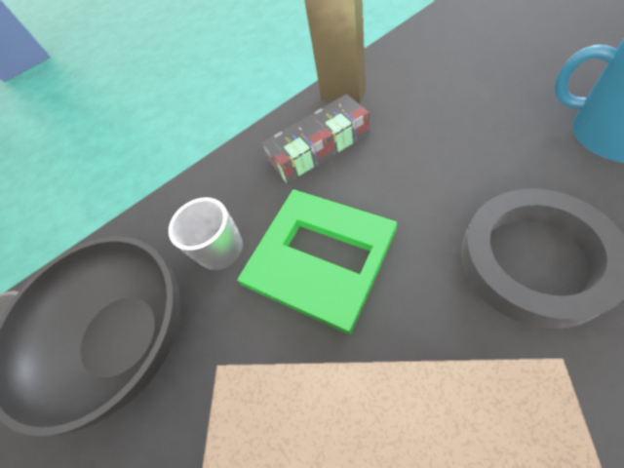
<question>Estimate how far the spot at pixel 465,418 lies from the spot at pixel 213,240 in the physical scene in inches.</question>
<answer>8.2 in.</answer>
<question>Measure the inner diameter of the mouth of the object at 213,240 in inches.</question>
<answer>1.8 in.</answer>
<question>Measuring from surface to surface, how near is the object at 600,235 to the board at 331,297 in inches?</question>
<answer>2.2 in.</answer>
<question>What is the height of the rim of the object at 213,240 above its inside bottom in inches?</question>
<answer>1.7 in.</answer>
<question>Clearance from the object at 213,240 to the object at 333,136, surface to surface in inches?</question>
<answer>2.8 in.</answer>
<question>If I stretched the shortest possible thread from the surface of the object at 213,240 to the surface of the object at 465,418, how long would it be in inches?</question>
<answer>4.2 in.</answer>
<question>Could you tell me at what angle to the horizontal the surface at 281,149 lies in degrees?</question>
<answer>0 deg.</answer>
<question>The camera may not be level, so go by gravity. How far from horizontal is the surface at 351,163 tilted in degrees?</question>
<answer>0 deg.</answer>
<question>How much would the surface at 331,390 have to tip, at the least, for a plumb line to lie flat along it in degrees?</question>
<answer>90 deg.</answer>
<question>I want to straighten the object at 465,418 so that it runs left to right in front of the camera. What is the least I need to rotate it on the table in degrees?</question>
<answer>0 deg.</answer>
